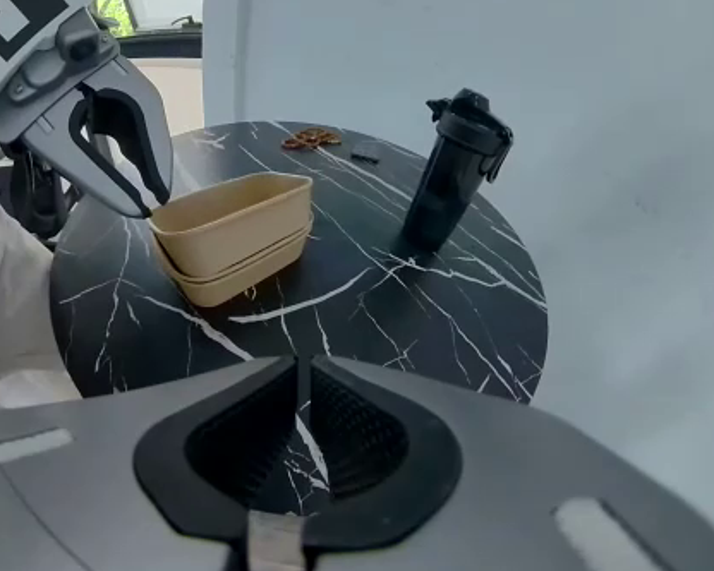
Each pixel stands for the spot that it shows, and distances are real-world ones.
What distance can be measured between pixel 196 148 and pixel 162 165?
402mm

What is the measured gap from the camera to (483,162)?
0.909 ft

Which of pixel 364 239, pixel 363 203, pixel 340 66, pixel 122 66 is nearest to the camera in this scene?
pixel 122 66

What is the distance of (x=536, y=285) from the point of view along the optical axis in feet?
1.369

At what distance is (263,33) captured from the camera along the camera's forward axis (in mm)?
450

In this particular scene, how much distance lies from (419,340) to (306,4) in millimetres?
775

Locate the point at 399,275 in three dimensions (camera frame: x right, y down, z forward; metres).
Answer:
(0.055, -0.013, 0.344)

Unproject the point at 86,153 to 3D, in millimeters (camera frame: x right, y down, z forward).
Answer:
(-169, -77, 95)

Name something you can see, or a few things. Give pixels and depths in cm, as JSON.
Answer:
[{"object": "round black marble table", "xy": [440, 312], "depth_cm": 32.1}, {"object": "black bottle", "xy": [453, 192], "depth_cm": 31.9}]

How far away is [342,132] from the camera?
644 millimetres

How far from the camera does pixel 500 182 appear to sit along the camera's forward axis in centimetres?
75.2

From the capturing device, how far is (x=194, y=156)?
402mm

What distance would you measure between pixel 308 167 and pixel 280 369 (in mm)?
462

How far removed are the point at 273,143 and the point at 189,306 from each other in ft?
1.467

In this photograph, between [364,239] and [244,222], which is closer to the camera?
[244,222]

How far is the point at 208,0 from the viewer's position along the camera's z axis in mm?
339

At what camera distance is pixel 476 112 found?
25.5cm
